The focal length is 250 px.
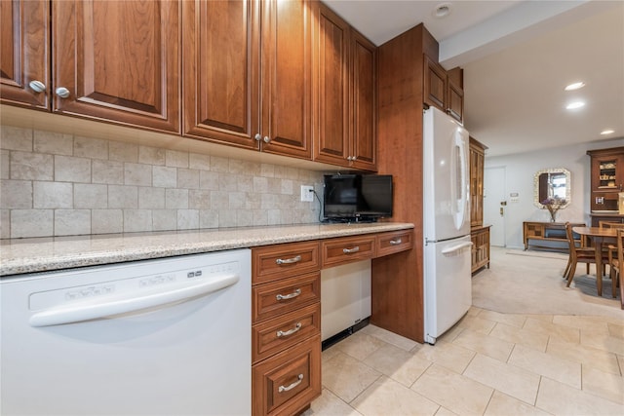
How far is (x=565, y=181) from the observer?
559 centimetres

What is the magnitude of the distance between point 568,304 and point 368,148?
2768 millimetres

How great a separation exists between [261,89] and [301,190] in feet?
2.65

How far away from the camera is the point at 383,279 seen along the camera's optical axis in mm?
2166

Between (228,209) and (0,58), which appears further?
(228,209)

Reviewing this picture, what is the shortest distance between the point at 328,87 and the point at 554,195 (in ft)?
22.2

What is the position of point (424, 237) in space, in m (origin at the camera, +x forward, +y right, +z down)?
(1.89, 0.85, 0.22)

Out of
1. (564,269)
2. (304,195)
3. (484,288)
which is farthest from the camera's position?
(564,269)

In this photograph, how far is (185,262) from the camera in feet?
2.72

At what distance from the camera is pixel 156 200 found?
51.3 inches

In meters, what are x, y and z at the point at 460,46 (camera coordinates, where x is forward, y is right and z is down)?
(1.95, 1.15, -1.26)

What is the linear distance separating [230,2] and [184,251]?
121 centimetres

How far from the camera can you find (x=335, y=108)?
178cm

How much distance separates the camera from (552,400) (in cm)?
133

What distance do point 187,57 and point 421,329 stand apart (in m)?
2.24

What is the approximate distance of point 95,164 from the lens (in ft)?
3.77

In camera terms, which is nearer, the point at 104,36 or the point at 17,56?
the point at 17,56

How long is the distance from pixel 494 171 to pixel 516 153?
61 cm

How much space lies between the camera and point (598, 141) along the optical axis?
207 inches

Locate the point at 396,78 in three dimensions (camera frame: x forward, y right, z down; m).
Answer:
(2.00, 0.67, -1.04)

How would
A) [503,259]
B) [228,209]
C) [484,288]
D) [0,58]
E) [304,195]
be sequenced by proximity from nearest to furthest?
[0,58] < [228,209] < [304,195] < [484,288] < [503,259]

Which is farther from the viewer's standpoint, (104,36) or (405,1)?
(405,1)

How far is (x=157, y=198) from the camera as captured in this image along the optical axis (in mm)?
1307
